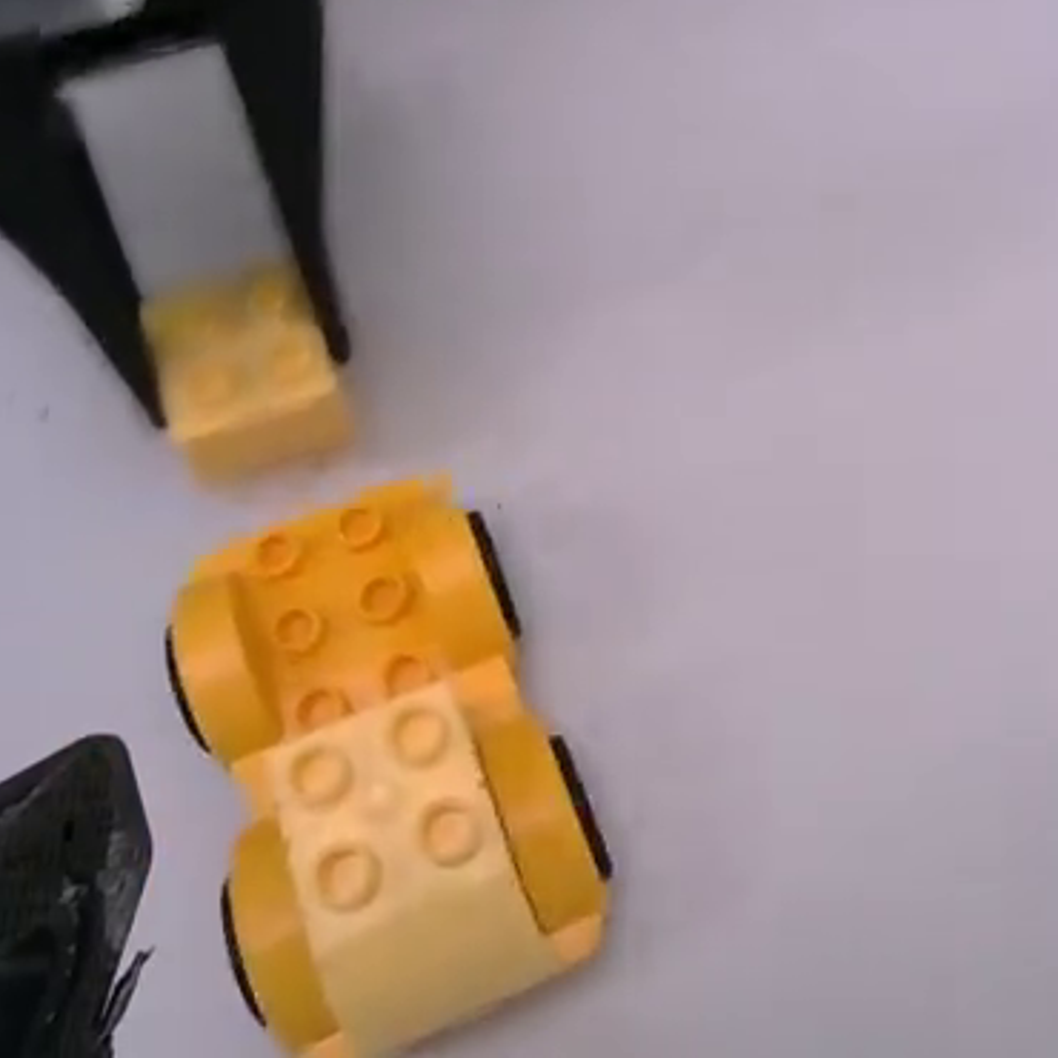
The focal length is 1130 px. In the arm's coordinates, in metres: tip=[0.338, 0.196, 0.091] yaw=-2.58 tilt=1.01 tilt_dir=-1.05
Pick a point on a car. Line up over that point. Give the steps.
Car: pixel (381, 759)
Spot straight below the gripper: (661, 944)
Error right in the image ≈ -0.046 m
Error up in the image ≈ 0.023 m
Image right, in the arm's axes = (cos(yaw), sin(yaw)) = (cos(-2.58), sin(-2.58)) = (-0.846, -0.533)
Image up, in the arm's axes = (-sin(yaw), cos(yaw)) = (0.533, -0.846)
Move = error right × image right + error up × image up = -0.046 × (-0.846, -0.533) + 0.023 × (0.533, -0.846) = (0.051, 0.005) m
Target = tip + move = (0.338, 0.196) + (0.051, 0.005) = (0.389, 0.201) m
Distance to move = √(0.051² + 0.005²) = 0.051 m
Lined up before the move (within 0.02 m)? 0.051 ≥ 0.02, so no
